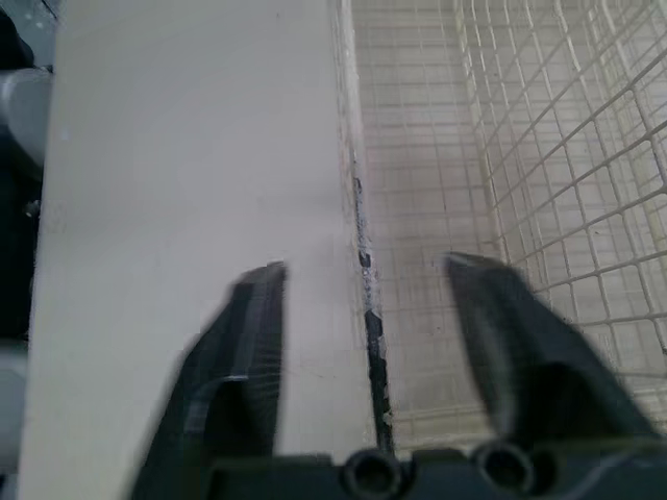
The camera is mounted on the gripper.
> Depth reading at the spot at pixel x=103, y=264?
About 19.2 cm
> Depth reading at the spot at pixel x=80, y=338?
About 18.3 cm
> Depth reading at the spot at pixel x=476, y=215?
About 20.6 cm
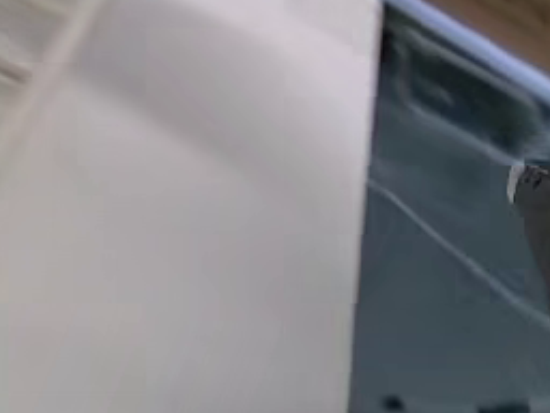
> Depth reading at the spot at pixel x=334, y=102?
About 43.4 cm
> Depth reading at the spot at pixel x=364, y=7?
About 50.9 cm
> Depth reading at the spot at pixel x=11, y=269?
About 27.3 cm
